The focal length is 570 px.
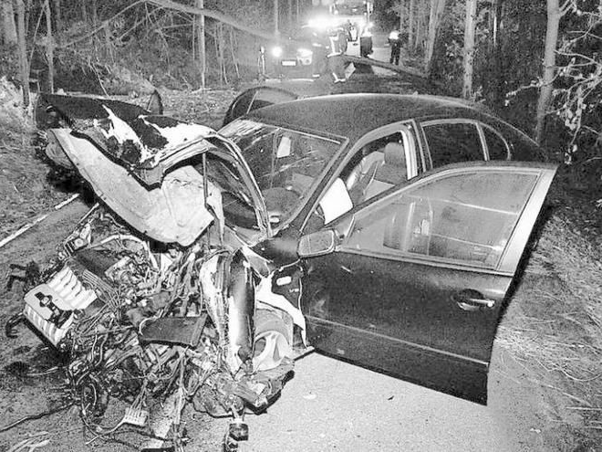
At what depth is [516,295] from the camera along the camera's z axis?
5.63 metres

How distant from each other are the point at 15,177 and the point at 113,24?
13.6 meters

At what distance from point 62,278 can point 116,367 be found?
88 centimetres

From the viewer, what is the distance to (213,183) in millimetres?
3958

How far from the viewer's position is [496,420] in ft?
12.6

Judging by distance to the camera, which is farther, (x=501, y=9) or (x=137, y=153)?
(x=501, y=9)

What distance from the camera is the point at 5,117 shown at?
11.3 metres

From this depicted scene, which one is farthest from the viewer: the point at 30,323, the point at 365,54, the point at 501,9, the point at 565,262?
the point at 365,54

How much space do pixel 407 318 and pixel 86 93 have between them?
1746cm

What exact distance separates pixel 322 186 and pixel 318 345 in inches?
43.1

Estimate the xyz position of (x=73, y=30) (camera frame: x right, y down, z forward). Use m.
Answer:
(-7.85, -6.73, 19.29)

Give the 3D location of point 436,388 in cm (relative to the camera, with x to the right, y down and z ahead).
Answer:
(86, 103, 363)

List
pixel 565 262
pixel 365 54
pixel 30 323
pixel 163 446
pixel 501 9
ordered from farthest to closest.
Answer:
pixel 365 54, pixel 501 9, pixel 565 262, pixel 30 323, pixel 163 446

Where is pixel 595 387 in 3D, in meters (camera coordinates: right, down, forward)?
(2.17, 1.19, 4.27)

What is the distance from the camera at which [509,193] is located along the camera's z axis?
3.52 m

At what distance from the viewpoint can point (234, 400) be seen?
3474mm

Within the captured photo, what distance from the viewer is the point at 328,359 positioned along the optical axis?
4487 mm

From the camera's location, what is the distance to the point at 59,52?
59.9 ft

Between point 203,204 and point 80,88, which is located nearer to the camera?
point 203,204

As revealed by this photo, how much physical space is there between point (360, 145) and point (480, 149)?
1442 mm

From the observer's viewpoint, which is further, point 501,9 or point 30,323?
point 501,9

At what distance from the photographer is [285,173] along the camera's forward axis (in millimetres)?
4623

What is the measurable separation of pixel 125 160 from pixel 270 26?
34123 mm
